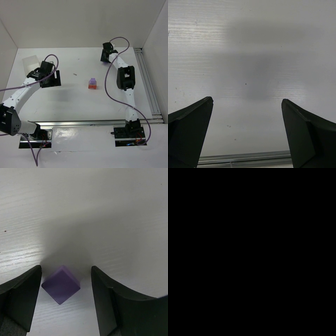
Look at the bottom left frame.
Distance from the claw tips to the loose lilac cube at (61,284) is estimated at 1.9 cm.
